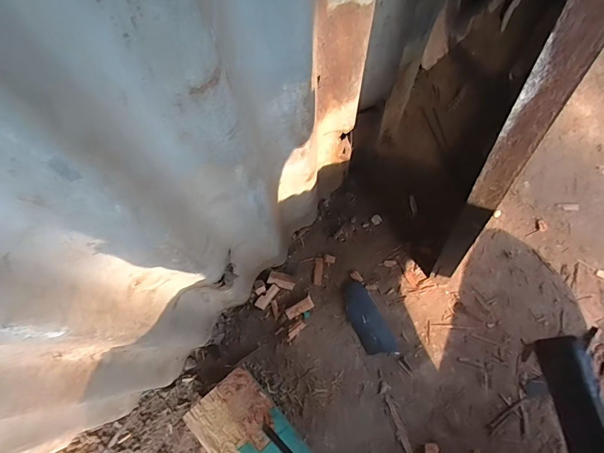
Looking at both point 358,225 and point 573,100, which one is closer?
point 358,225

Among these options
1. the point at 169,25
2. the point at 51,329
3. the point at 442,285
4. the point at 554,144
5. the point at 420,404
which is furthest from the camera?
the point at 554,144

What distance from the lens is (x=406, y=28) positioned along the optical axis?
402 millimetres

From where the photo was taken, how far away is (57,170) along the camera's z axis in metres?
0.15

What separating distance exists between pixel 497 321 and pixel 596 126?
1.401ft

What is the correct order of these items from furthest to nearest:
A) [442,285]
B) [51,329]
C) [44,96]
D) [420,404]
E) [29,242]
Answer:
[442,285], [420,404], [51,329], [29,242], [44,96]

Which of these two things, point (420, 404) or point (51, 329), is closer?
point (51, 329)

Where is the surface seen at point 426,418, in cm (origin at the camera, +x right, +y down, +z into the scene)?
(16.9, 26.1, 53.7)

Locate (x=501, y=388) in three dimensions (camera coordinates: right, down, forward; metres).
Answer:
(0.279, 0.227, 0.555)

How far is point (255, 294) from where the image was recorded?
0.59 metres

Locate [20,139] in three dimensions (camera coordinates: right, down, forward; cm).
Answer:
(-9.3, -2.9, 13.0)

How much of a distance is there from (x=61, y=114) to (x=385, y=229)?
0.53 m

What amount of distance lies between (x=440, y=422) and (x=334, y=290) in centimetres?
22.7

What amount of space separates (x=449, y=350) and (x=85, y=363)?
0.47m

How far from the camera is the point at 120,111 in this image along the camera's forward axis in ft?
0.58

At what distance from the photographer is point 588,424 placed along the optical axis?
0.28 metres

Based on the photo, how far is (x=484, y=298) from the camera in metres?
0.60

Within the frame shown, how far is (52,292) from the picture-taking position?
21.1 cm

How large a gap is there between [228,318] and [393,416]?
0.27 m

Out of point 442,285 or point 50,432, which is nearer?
point 50,432

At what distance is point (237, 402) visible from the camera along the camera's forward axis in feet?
1.62

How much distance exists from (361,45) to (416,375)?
1.441 feet

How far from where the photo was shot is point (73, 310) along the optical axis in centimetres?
23.2
